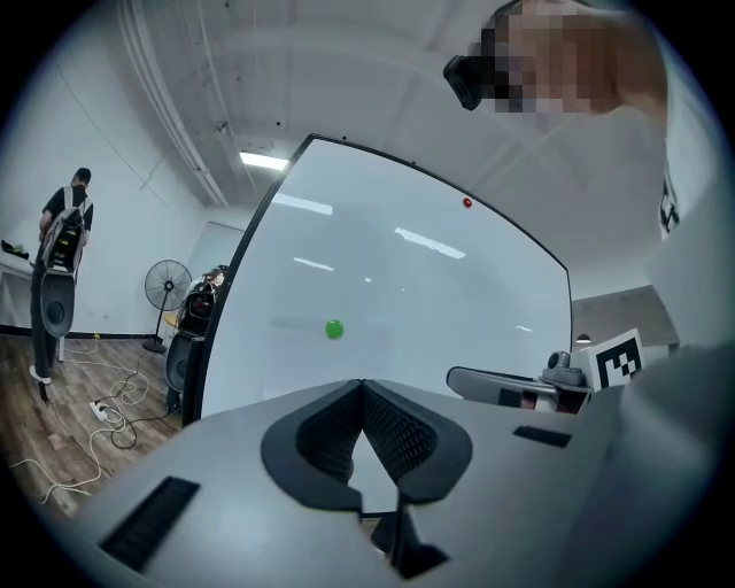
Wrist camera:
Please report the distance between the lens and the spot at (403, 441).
About 6.2 centimetres

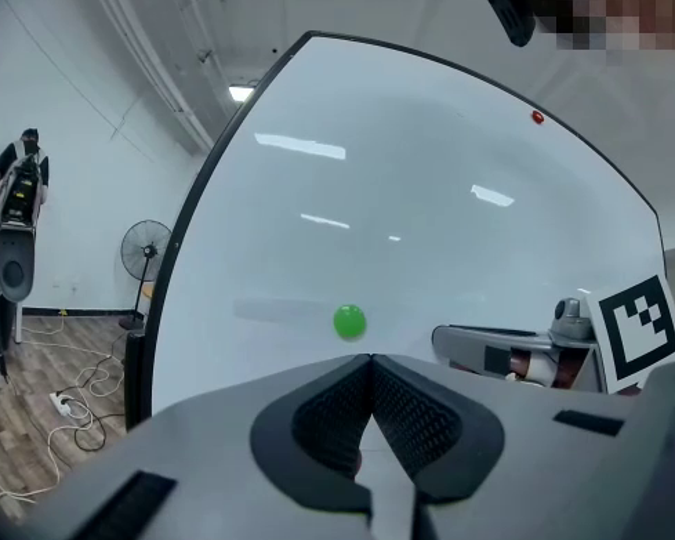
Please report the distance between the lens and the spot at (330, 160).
About 22.2 centimetres

